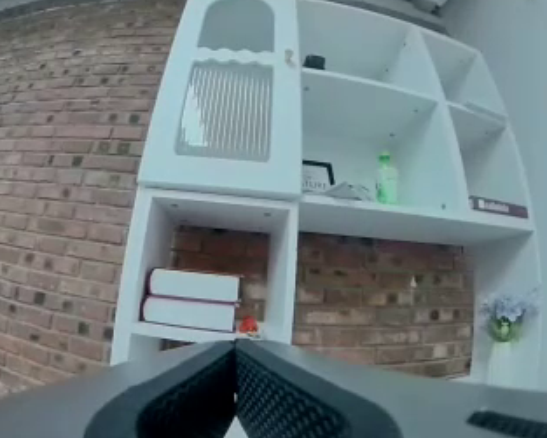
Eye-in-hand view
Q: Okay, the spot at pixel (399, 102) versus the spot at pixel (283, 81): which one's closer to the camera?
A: spot at pixel (283, 81)
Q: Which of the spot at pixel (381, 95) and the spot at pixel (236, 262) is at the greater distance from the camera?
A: spot at pixel (236, 262)
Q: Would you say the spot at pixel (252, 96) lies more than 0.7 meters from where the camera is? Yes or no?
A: no
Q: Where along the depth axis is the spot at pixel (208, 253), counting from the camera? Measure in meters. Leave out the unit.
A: 0.734
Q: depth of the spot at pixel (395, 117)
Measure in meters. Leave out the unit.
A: 0.714
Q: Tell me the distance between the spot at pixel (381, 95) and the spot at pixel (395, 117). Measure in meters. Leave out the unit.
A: 0.114
